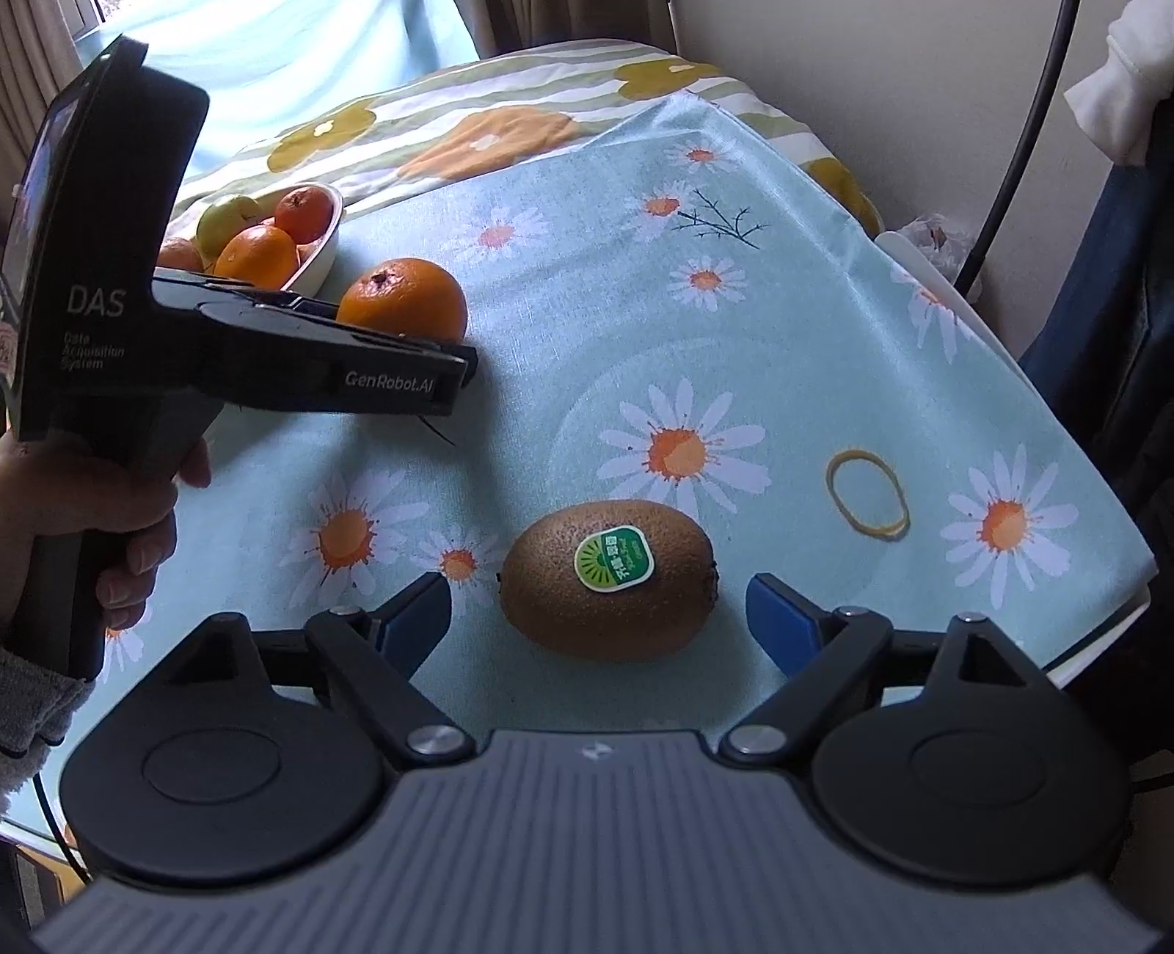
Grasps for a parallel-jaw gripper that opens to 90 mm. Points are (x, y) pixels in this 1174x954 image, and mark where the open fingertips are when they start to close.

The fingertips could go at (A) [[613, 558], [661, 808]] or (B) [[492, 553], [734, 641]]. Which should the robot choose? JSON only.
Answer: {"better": "B", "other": "finger_hits_object"}

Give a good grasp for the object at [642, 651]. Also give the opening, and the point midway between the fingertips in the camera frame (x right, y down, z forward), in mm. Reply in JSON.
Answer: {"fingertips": [[599, 485], [619, 722]], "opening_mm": 82, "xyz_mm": [5, 45, 171]}

